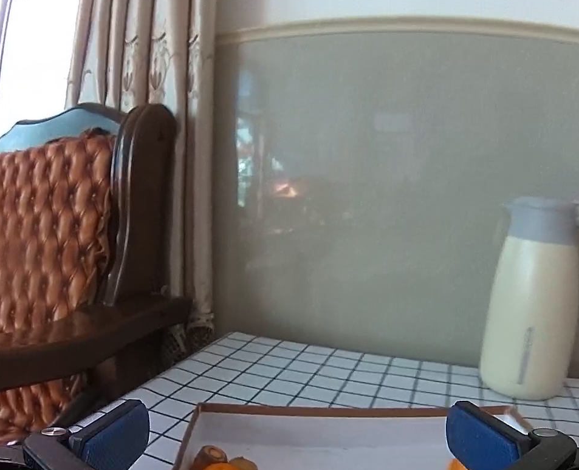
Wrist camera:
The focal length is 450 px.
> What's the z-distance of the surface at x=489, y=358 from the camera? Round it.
About 57 centimeters
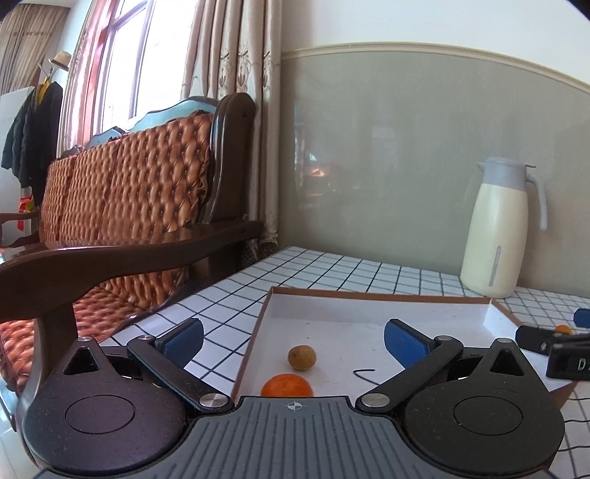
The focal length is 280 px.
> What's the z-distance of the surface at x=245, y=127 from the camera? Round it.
About 64 centimeters
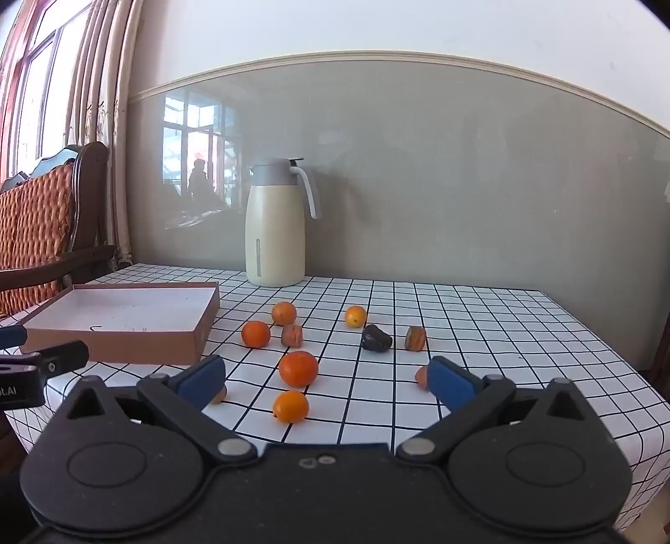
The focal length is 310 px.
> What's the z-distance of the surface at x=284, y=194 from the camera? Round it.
About 62 centimeters
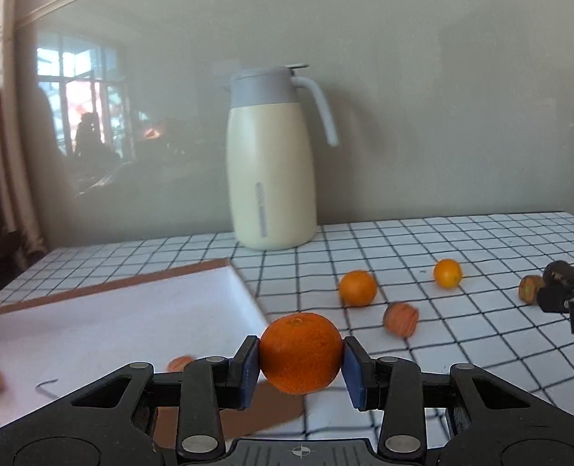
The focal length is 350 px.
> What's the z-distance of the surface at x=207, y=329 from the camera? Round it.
About 33 centimeters
